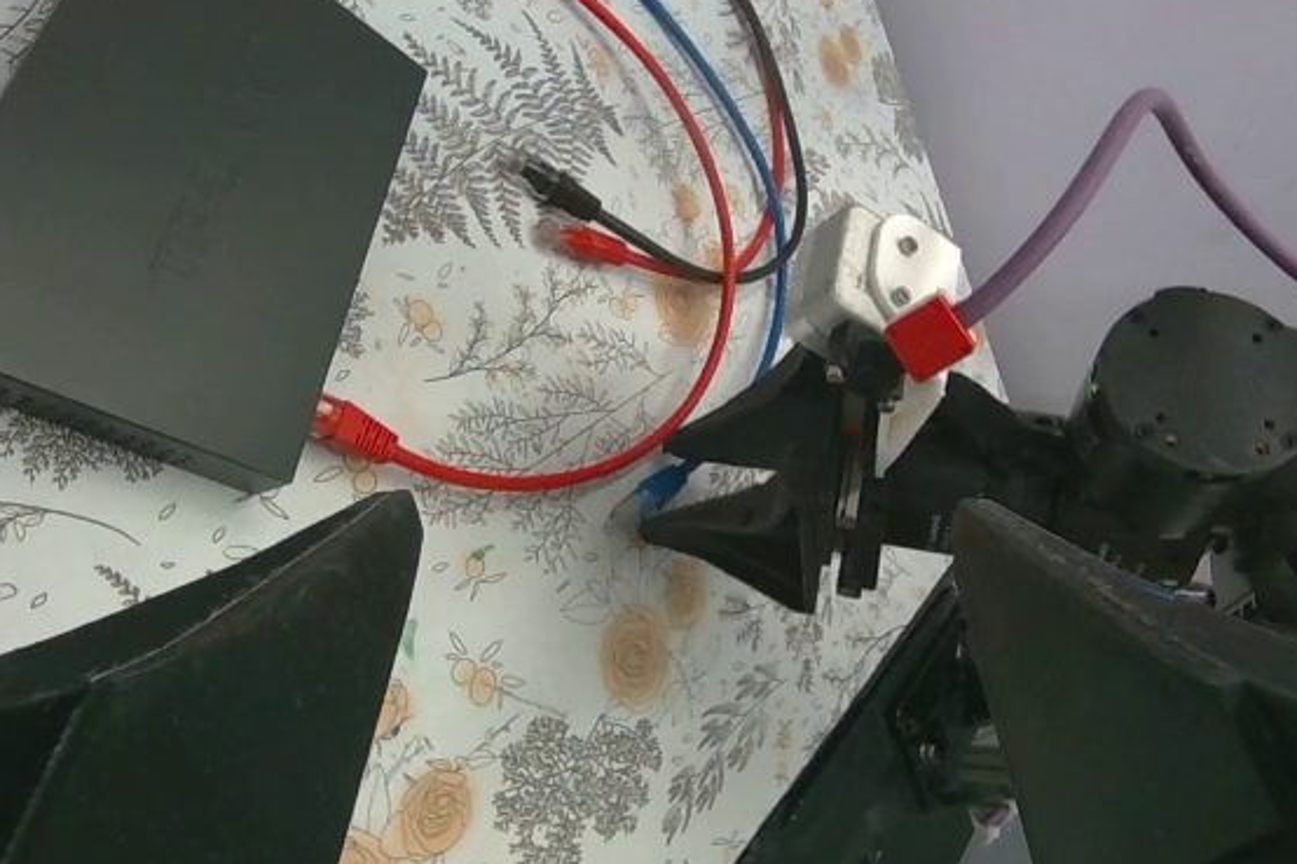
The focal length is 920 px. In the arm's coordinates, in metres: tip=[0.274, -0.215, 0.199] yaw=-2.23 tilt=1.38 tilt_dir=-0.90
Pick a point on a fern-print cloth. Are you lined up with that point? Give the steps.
Fern-print cloth: at (602, 712)
Where the gripper would land if it went straight down: (200, 622)
Offset right in the image ≈ 0.158 m
Offset up in the image ≈ -0.015 m
Image right, in the arm's axes = (cos(yaw), sin(yaw)) = (cos(-2.23), sin(-2.23)) = (-0.612, -0.790)
Image up, in the arm's axes = (-sin(yaw), cos(yaw)) = (0.790, -0.612)
Move = offset right × image right + offset up × image up = 0.158 × (-0.612, -0.790) + (-0.015) × (0.790, -0.612) = (-0.109, -0.116) m
Target = tip + move = (0.274, -0.215) + (-0.109, -0.116) = (0.165, -0.331) m
Distance to move = √((-0.109)² + (-0.116)²) = 0.159 m
Lined up (within 0.02 m)? 0.159 ≥ 0.02, so no
